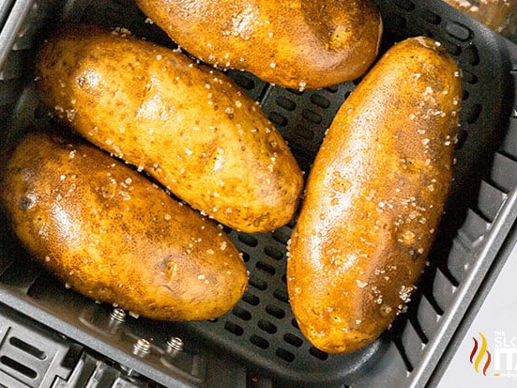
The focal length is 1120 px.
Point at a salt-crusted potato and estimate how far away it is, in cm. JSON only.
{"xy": [374, 198], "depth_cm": 46.9}
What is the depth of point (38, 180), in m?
0.472
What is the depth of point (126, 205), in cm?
47.4
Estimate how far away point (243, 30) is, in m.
0.472
